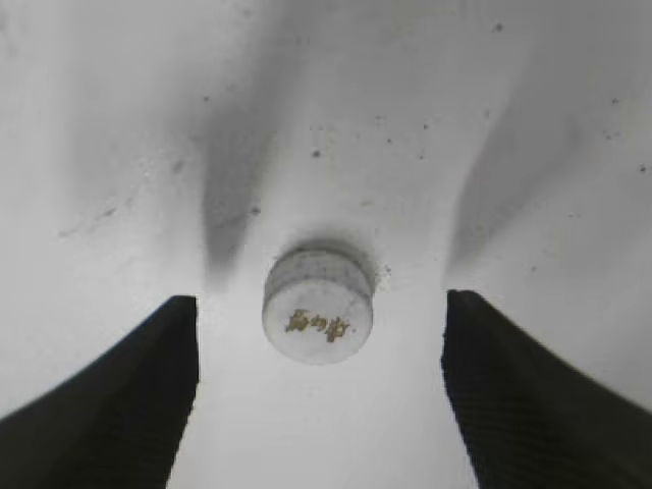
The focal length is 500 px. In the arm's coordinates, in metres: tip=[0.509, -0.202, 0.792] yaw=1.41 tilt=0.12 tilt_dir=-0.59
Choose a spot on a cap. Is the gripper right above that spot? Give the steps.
Cap: at (317, 307)
Spot straight below the gripper: (323, 326)
Offset right in the picture: about -0.002 m
Offset up in the picture: about 0.006 m
Picture right, in the arm's axes = (cos(yaw), sin(yaw)) = (cos(1.41), sin(1.41)) = (0.160, 0.987)
Picture up, in the arm's axes = (-sin(yaw), cos(yaw)) = (-0.987, 0.160)
Move = offset right * picture right + offset up * picture up = -0.002 * (0.160, 0.987) + 0.006 * (-0.987, 0.160) = (-0.006, -0.001) m
New position = tip + move = (0.509, -0.202) + (-0.006, -0.001) = (0.503, -0.203) m
Length of the move = sqrt((-0.006)^2 + (-0.001)^2) = 0.006 m
Lined up (within 0.02 m)? 0.006 < 0.02, so yes
